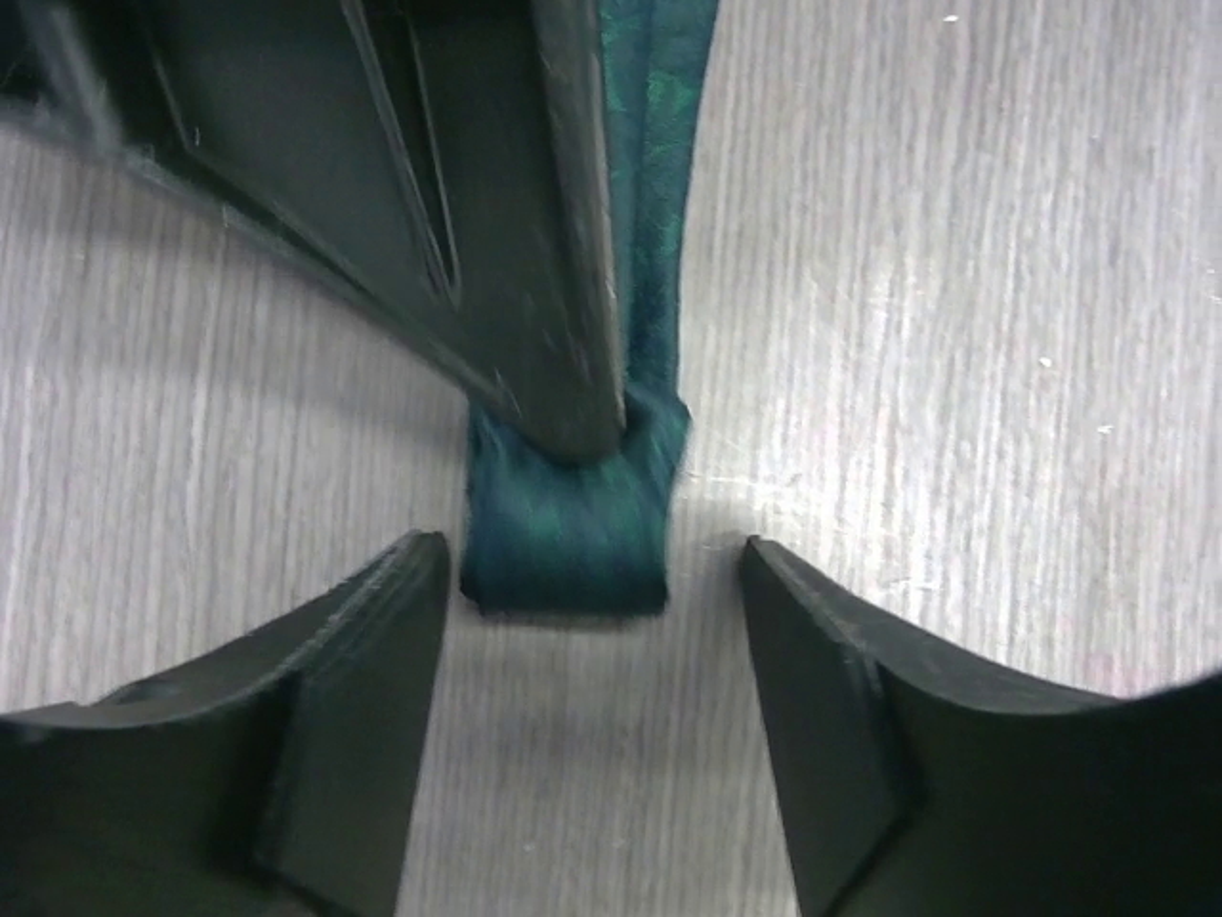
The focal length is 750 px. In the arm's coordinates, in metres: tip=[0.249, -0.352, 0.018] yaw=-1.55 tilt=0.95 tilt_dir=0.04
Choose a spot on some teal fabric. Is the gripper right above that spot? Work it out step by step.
Teal fabric: pixel (562, 539)
Spot straight below the gripper: (596, 554)
Offset right in the image ≈ -0.006 m
Offset up in the image ≈ 0.003 m
Image right, in the arm's axes = (cos(yaw), sin(yaw)) = (cos(-1.55), sin(-1.55)) = (0.021, -1.000)
Image up, in the arm's axes = (-sin(yaw), cos(yaw)) = (1.000, 0.021)
Move = offset right * image right + offset up * image up = -0.006 * (0.021, -1.000) + 0.003 * (1.000, 0.021) = (0.003, 0.006) m
New position = tip + move = (0.249, -0.352) + (0.003, 0.006) = (0.252, -0.346) m
Distance to move = sqrt(0.003^2 + 0.006^2) = 0.007 m
Lined up (within 0.02 m)? 0.007 < 0.02, so yes
